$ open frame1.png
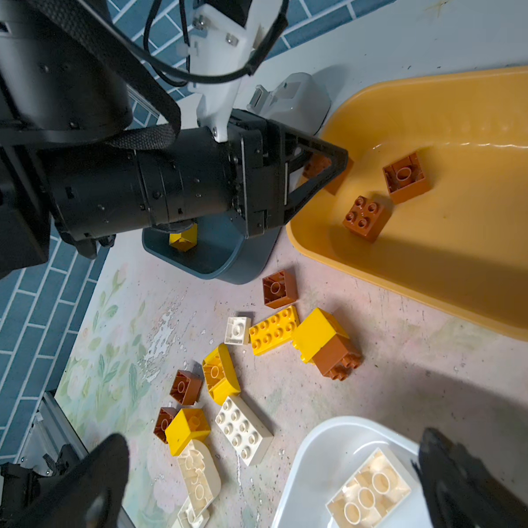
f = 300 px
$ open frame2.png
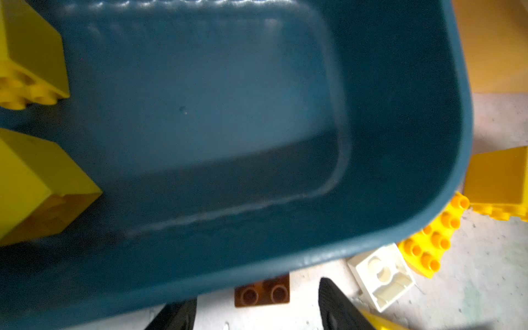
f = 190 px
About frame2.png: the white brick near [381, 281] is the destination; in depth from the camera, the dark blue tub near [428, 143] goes farther
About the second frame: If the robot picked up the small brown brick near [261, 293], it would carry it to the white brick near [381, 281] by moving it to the right in the frame.
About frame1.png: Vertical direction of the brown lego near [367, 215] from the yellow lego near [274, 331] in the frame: up
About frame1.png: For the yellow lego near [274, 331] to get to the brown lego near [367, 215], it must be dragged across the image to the right.
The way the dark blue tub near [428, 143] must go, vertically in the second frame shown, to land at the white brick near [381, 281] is down.
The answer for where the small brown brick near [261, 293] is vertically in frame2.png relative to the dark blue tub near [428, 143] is down.
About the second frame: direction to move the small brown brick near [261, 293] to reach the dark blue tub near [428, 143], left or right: right
